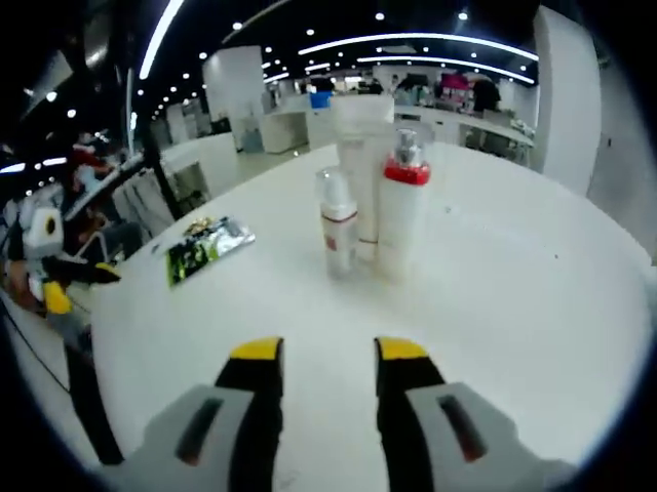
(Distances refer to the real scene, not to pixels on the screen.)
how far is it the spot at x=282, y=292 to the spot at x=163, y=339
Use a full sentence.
The distance separating the spot at x=282, y=292 and the spot at x=163, y=339 is roughly 6.7 inches.

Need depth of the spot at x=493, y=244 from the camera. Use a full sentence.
The distance between the lens and the spot at x=493, y=244 is 10.0 inches.

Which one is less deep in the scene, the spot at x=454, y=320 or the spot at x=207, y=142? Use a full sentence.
In the comparison between the spot at x=454, y=320 and the spot at x=207, y=142, the closer to the camera is the spot at x=454, y=320.

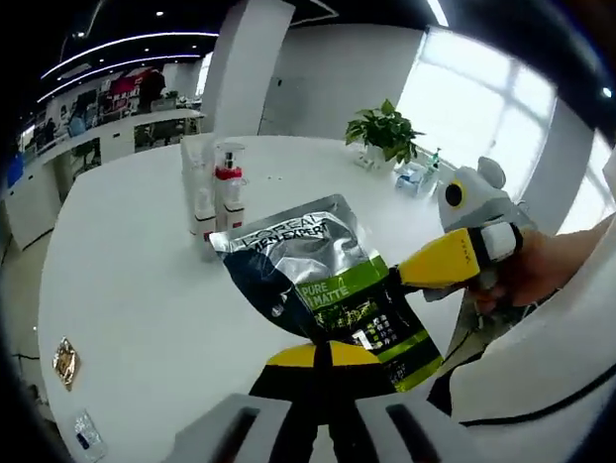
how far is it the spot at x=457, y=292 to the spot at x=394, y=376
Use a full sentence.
The distance separating the spot at x=457, y=292 and the spot at x=394, y=376 is roughly 16.1 inches.

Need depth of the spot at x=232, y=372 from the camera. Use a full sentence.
The distance between the lens and the spot at x=232, y=372 is 7.2 inches.

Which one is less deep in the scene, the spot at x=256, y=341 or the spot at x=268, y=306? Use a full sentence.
In the comparison between the spot at x=256, y=341 and the spot at x=268, y=306, the closer to the camera is the spot at x=268, y=306.

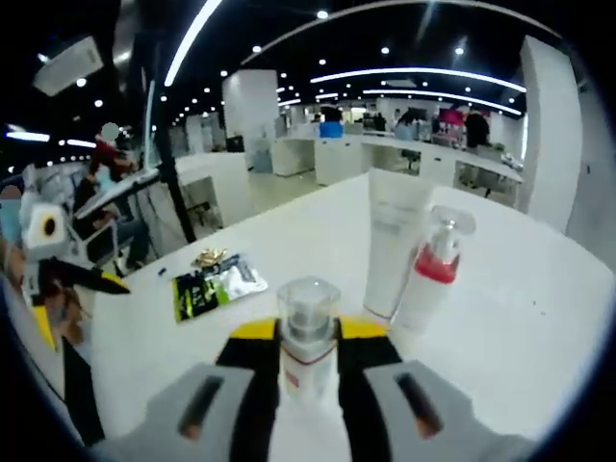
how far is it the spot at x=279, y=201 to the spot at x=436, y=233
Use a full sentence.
The distance separating the spot at x=279, y=201 and the spot at x=436, y=233 is roughly 101.8 inches.

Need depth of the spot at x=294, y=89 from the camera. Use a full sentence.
The distance between the lens and the spot at x=294, y=89 is 187.4 inches.

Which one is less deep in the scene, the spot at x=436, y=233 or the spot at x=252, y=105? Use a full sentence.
In the comparison between the spot at x=436, y=233 and the spot at x=252, y=105, the closer to the camera is the spot at x=436, y=233.

